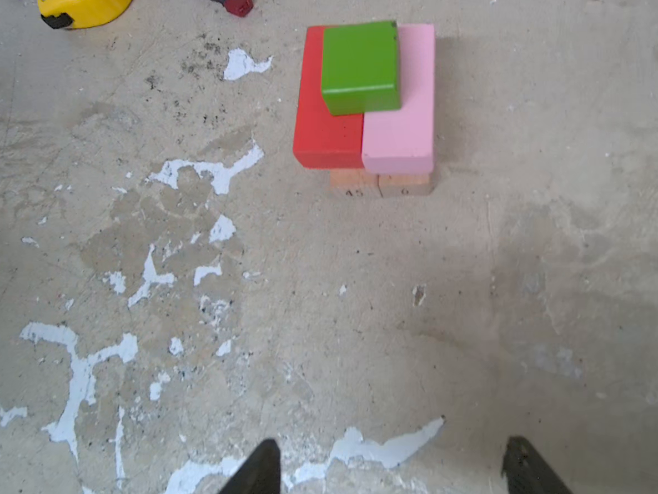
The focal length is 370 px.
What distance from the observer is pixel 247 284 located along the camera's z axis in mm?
203

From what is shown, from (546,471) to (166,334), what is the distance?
187mm

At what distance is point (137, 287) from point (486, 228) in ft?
0.611

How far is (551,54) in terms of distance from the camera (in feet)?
0.606

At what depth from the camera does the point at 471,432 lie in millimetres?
156

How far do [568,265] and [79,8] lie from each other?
1.061 feet

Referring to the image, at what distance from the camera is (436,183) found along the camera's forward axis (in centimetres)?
18.7

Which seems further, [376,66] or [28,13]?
[28,13]

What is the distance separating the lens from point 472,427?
15.6cm

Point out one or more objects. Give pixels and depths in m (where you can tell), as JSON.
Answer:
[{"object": "pink block", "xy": [401, 139], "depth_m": 0.150}, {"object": "red block", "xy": [323, 139], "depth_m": 0.160}, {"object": "green block", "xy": [360, 67], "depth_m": 0.145}, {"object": "red-and-black cable", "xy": [240, 4]}]

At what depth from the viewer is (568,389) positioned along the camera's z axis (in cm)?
14.8

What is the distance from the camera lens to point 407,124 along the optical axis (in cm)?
15.0

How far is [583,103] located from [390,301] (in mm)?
137

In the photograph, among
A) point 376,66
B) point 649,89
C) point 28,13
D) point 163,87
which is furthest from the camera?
point 28,13

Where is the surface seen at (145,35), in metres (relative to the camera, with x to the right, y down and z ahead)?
(-0.116, -0.129, 0.268)

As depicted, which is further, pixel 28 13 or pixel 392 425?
pixel 28 13

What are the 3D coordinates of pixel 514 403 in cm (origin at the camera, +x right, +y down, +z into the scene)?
(8.1, 6.4, 15.3)

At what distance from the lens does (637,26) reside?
17.5 centimetres
